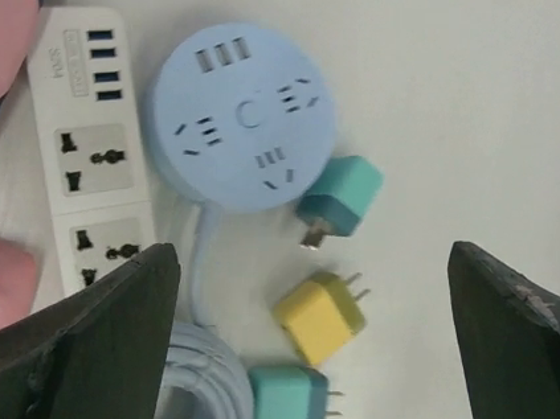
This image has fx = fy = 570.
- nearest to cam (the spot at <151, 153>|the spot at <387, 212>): The spot at <151, 153>.
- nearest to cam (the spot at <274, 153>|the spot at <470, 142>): The spot at <274, 153>.
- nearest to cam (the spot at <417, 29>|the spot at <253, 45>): The spot at <253, 45>.
